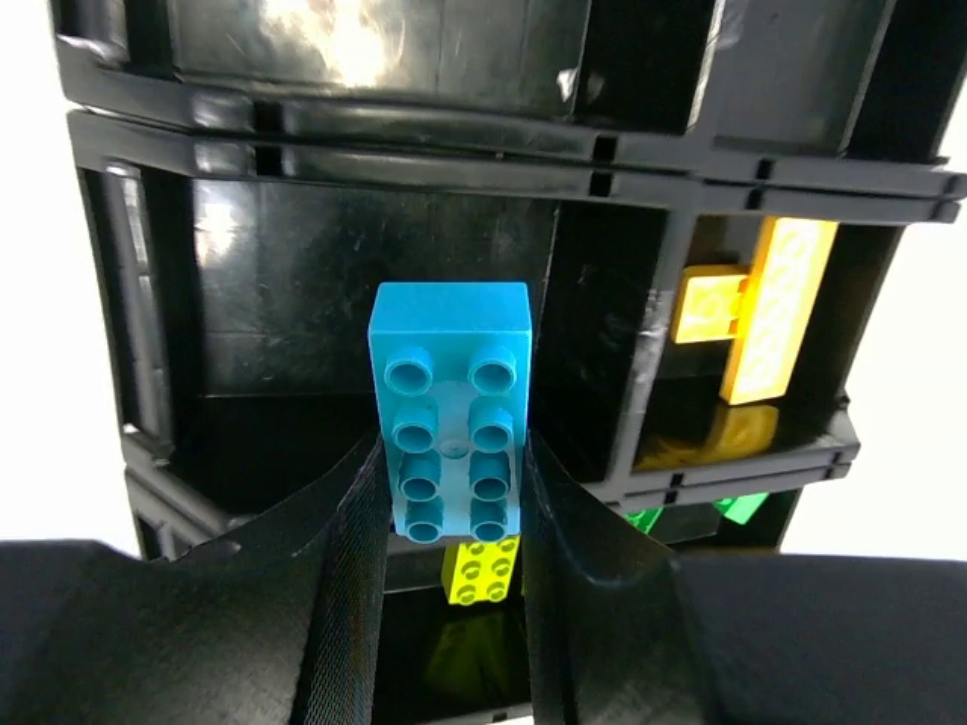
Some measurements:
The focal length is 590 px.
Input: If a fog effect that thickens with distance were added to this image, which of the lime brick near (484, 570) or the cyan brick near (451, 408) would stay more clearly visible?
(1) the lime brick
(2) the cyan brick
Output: (2)
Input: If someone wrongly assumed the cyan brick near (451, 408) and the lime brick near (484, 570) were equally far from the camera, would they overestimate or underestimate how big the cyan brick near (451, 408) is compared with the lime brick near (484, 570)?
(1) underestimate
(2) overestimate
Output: (2)
